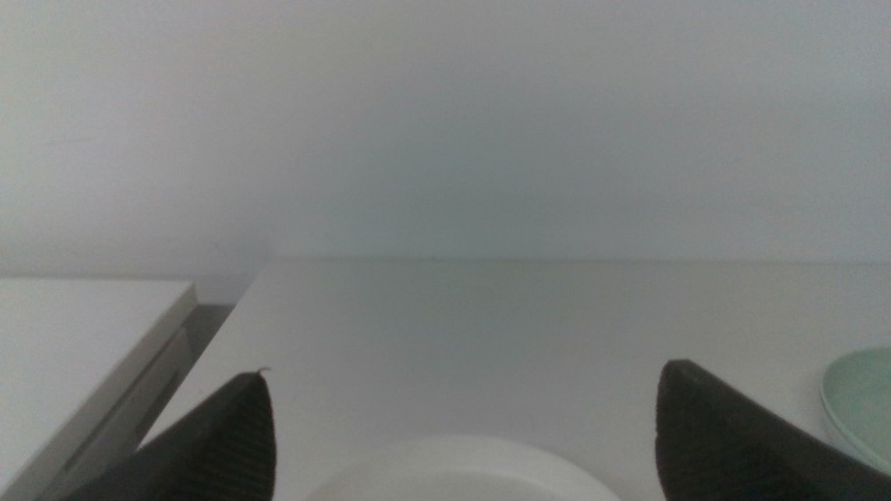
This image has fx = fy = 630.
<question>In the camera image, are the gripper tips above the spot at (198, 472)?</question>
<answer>yes</answer>
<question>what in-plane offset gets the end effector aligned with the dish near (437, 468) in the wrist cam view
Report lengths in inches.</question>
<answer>0.3 to the left / 7.2 down</answer>
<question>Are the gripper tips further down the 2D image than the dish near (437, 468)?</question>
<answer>no</answer>
